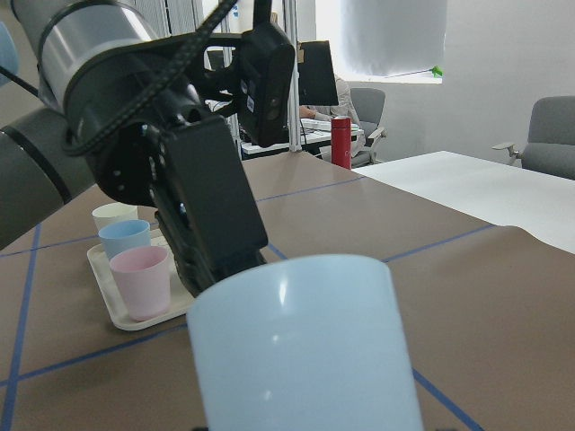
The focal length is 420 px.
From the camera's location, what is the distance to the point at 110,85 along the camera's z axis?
22.8 cm

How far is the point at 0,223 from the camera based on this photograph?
0.298m

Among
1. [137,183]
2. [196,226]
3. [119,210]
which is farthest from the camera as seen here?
[119,210]

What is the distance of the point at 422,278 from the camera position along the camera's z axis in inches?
24.76

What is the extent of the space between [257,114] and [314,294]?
182mm

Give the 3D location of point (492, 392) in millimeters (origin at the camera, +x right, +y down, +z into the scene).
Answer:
(206, 181, 418)

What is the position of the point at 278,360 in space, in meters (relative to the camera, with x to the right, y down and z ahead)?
(-0.003, 0.046, 0.130)

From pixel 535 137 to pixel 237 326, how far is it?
2619 mm

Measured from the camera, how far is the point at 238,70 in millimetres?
281

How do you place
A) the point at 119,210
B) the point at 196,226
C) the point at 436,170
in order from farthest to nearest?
1. the point at 436,170
2. the point at 119,210
3. the point at 196,226

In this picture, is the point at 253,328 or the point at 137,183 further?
the point at 137,183

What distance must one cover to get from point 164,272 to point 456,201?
3.050 feet

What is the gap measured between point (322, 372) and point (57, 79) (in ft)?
0.777

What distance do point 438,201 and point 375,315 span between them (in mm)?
1154

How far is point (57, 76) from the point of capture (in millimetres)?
255

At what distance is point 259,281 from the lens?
0.137 metres

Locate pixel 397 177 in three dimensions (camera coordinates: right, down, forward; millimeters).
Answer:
(382, -129, 1455)

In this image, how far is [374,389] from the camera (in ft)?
0.428

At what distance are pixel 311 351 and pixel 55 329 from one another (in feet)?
1.808

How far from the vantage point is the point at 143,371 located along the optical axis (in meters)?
0.477

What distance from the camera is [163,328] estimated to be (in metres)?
0.550

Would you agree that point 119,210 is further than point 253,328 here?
Yes
